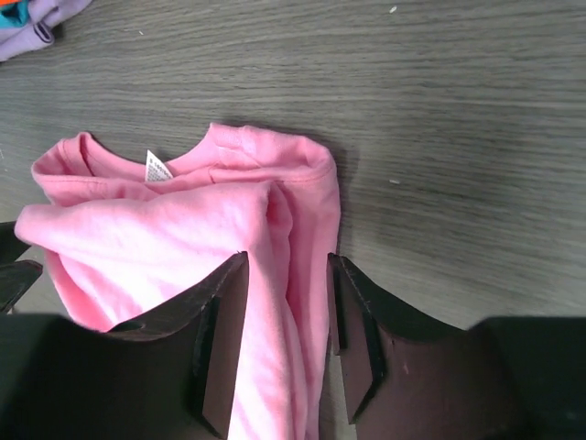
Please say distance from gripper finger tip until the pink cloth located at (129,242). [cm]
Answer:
It's 9.5cm.
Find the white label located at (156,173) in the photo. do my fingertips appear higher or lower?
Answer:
The fingertips are lower in the photo.
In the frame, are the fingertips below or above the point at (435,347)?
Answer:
In the frame, the fingertips are above the point at (435,347).
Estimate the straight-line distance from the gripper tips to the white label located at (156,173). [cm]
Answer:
Distance is 12.2cm.
